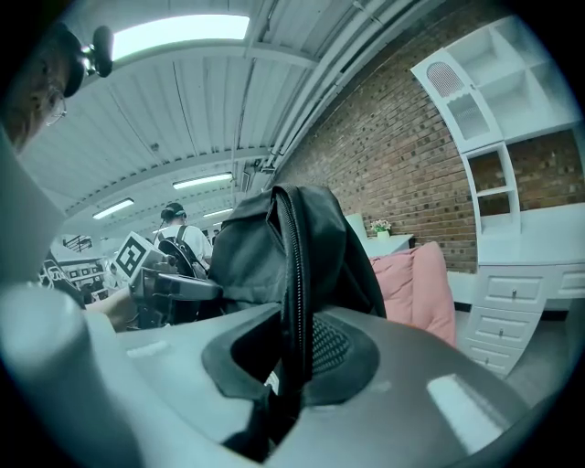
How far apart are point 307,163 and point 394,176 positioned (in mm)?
1468

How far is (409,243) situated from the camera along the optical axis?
3.593ft

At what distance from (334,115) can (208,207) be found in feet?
14.162

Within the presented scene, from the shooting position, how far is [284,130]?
172.6 cm

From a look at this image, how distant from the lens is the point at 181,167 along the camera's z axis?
1.918 m

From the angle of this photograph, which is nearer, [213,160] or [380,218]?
[380,218]

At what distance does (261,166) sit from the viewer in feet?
9.561

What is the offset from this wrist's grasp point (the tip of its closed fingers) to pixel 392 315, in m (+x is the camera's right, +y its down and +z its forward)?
(0.457, 0.318, 0.377)

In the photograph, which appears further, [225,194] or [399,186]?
[225,194]

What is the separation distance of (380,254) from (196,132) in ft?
9.009

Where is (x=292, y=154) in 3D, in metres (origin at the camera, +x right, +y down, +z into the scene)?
(-0.007, -1.573, 2.509)

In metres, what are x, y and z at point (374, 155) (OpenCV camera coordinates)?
(0.842, -0.799, 1.187)

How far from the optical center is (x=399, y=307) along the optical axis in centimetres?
48.0

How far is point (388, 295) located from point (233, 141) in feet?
9.182

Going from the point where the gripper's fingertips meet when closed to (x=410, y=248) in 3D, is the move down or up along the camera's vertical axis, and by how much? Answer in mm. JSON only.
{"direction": "down", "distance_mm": 91}

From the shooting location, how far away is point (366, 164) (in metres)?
1.307

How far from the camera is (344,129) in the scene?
136.6 cm

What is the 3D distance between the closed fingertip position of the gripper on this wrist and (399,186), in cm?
148.1

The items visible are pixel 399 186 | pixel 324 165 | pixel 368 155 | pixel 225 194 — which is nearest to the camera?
pixel 399 186

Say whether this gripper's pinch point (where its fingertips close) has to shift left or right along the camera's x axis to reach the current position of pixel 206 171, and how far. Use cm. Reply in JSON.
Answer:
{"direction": "left", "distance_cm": 191.7}

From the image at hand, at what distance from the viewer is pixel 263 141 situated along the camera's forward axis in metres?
2.369

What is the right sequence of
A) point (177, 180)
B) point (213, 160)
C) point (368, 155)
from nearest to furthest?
point (368, 155)
point (213, 160)
point (177, 180)

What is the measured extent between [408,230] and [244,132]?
8.868ft

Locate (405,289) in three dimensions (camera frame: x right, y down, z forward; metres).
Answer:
(0.508, 0.252, 0.492)

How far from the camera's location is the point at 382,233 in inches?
48.78

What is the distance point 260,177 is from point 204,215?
2.393m

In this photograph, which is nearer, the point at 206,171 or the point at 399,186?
the point at 399,186
